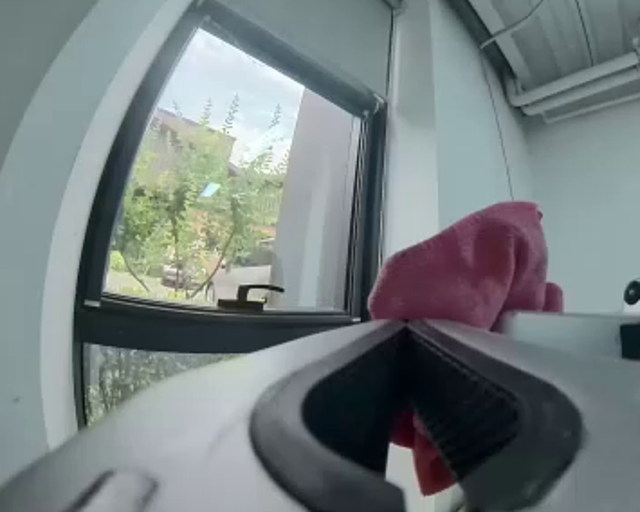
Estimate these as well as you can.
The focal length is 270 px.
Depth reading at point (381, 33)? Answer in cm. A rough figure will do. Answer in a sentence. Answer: Point (381, 33) sits about 94 centimetres away.
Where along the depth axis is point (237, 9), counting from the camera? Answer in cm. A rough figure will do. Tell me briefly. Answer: 60 centimetres or so.
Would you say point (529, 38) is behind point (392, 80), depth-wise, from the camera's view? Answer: Yes.
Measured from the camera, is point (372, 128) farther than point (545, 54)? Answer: No.
